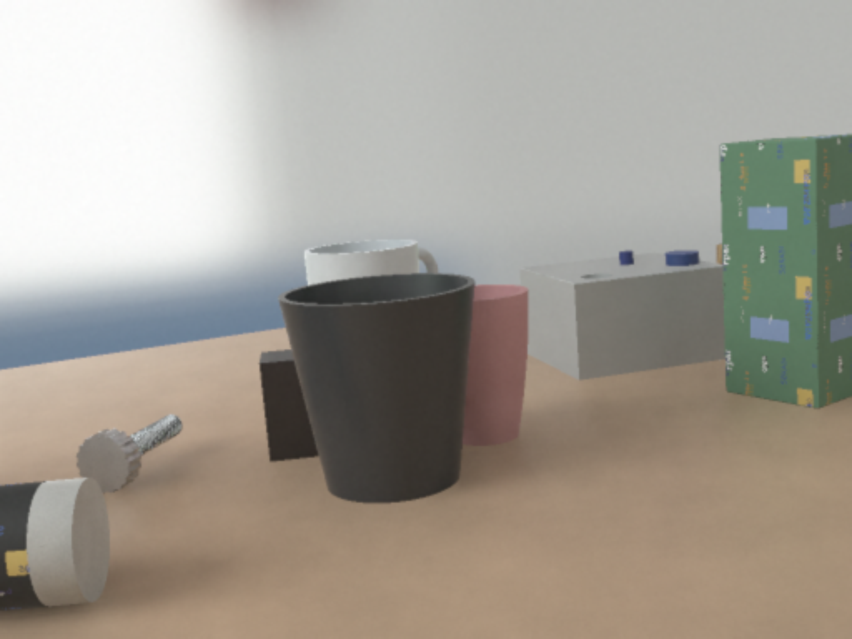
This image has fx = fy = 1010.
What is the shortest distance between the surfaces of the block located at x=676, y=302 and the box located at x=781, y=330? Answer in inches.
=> 2 inches
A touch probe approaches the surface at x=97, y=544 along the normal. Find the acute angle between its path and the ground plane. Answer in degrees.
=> 0 deg
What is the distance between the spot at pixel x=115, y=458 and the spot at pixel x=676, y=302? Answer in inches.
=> 14 inches
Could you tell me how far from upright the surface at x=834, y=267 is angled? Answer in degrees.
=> 0 deg
